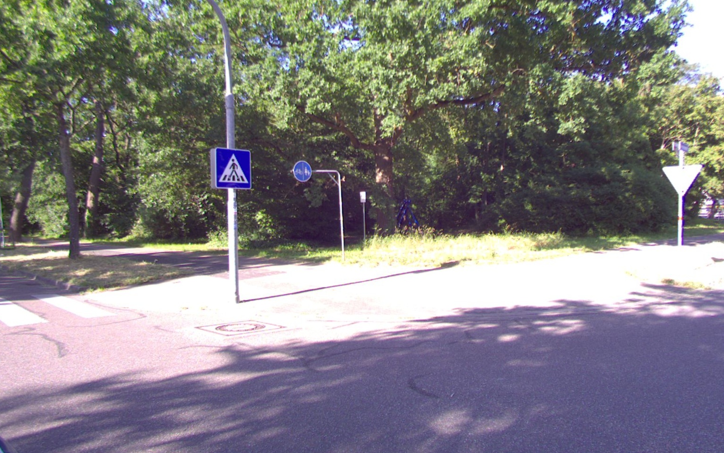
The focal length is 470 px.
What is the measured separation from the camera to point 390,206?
21.7 metres

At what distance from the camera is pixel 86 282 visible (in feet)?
39.2

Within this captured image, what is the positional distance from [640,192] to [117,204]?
3643 centimetres

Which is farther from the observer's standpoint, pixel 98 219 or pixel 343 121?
pixel 98 219

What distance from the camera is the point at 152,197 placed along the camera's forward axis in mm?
26254

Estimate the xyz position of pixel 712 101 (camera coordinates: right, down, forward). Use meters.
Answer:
(29.45, -10.20, 38.71)

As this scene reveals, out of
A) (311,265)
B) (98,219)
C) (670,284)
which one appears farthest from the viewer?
(98,219)

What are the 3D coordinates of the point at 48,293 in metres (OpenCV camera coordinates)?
(-7.43, 1.54, 11.27)

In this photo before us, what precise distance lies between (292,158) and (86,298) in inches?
440

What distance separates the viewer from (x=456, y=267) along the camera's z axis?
13.5 metres

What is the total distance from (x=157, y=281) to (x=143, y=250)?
42.5 feet

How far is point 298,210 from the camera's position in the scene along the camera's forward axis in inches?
951

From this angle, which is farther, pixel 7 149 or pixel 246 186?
pixel 7 149

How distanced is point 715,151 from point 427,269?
3315 centimetres

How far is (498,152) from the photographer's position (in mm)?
40678

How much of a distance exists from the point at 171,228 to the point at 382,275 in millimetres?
20524

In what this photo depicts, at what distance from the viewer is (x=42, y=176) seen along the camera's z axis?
43209mm

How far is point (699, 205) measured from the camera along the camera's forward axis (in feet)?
129

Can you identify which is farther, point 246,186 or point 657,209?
point 657,209

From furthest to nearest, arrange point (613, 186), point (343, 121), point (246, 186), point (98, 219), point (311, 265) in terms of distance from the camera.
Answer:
1. point (98, 219)
2. point (613, 186)
3. point (343, 121)
4. point (311, 265)
5. point (246, 186)

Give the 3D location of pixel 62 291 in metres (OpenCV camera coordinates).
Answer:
(-7.46, 1.57, 11.85)

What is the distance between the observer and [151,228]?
2810cm

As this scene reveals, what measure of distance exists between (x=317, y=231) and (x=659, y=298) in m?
15.8
